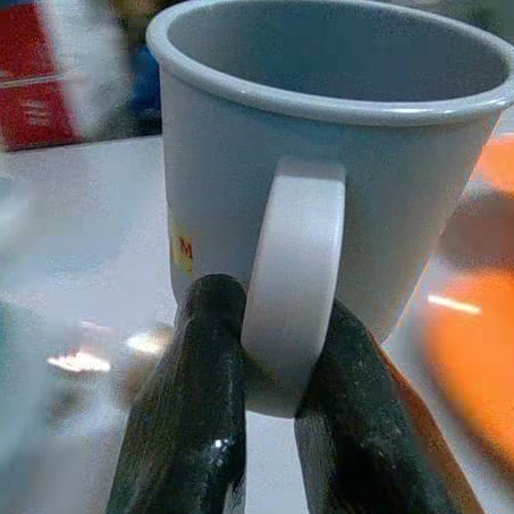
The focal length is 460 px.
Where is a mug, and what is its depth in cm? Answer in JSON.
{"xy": [327, 124], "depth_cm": 7.6}
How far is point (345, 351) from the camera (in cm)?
6.7
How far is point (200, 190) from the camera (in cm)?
10.5
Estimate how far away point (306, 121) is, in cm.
7.7
